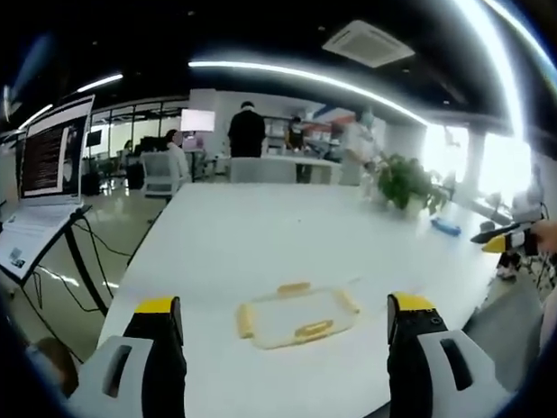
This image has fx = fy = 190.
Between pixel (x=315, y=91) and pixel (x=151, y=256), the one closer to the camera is pixel (x=151, y=256).
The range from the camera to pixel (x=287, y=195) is 0.966 metres.
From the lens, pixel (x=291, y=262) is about 0.435 metres away.
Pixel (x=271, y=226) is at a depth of 0.614 metres.
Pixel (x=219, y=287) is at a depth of 0.331 metres.
